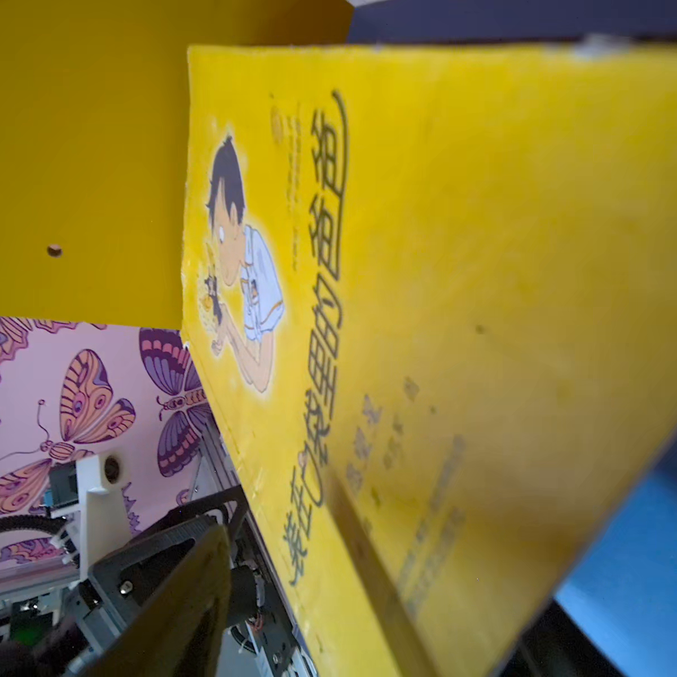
| lens-to-yellow book seen at x=499, y=241 distance | 2 in. |
| the yellow book seen at x=499, y=241 left/right of gripper | Right. |
